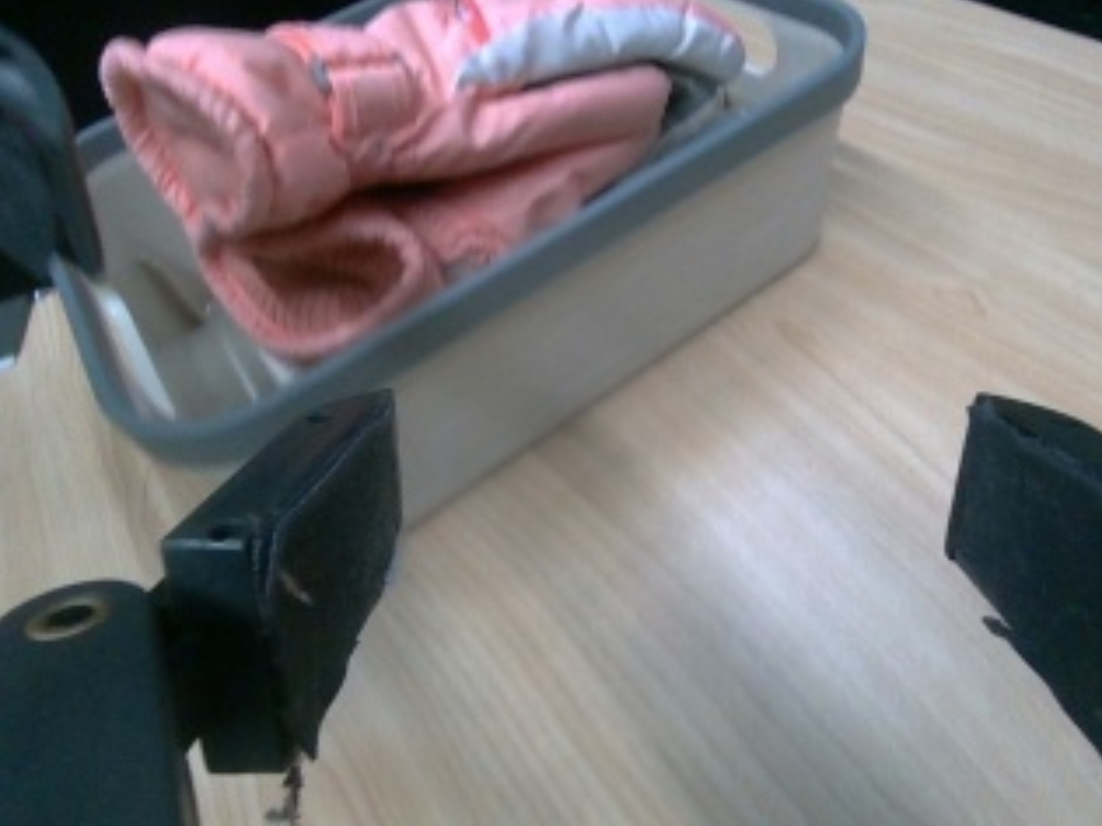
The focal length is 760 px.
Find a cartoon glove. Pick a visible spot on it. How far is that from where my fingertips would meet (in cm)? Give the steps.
Where the fingertips would meet: at (660, 449), depth: about 11.2 cm
Cartoon glove: at (295, 117), depth: about 18.8 cm
Forward = object depth - fingertip depth = 18.8 - 11.2 = 7.6 cm
Right of the fingertips: about -8.4 cm
Down from the fingertips: about -7.8 cm
Total distance = sqrt(forward^2 + right^2 + down^2) = sqrt(7.6^2 + (-8.4)^2 + (-7.8)^2) = 13.8 cm
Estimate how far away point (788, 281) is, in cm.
30.9
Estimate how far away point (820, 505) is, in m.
0.245
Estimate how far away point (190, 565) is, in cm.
6.2
